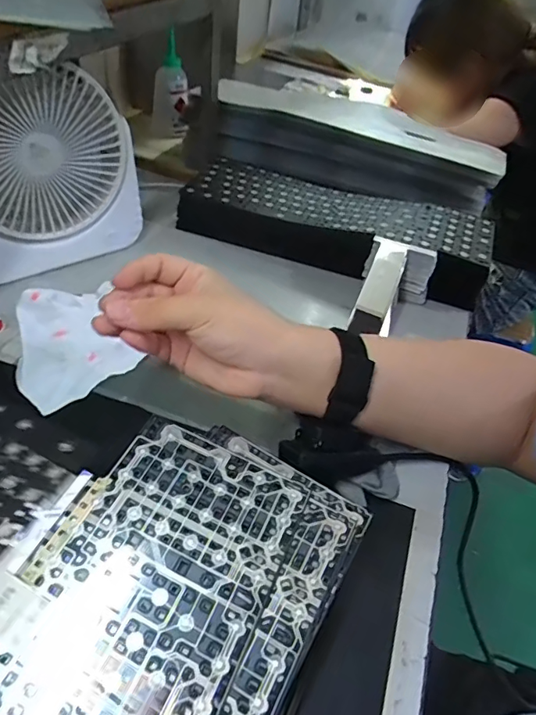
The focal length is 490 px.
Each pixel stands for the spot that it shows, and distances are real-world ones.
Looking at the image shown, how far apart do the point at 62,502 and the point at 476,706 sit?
0.45 m

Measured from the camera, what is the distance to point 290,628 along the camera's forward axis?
26.7 centimetres

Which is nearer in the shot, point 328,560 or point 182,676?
point 182,676

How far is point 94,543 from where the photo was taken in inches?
11.00

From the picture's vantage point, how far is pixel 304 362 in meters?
0.33

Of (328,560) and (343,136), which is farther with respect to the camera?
(343,136)

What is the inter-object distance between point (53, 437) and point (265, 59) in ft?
4.31

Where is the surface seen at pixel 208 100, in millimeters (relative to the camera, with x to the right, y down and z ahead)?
(-77, -330, 632)

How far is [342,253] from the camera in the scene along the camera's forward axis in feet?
1.87

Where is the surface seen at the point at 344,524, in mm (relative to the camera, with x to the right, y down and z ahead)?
(48, 105, 310)

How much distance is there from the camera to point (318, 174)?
0.72 metres

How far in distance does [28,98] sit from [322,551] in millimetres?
433

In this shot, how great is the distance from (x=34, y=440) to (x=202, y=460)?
11.5 cm

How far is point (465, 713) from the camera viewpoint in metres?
0.47

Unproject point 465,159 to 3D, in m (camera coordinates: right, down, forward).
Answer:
(0.263, -0.264, 0.657)

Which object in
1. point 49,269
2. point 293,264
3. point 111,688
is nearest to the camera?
point 111,688

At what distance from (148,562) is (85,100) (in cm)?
41.1

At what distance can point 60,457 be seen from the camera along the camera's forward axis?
0.32 m

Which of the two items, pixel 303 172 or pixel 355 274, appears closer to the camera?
pixel 355 274

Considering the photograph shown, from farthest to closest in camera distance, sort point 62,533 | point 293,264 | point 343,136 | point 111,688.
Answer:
point 343,136, point 293,264, point 62,533, point 111,688

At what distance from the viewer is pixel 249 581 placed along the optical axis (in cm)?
27.9

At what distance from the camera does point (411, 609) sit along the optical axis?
32.1cm

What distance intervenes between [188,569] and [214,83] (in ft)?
1.82
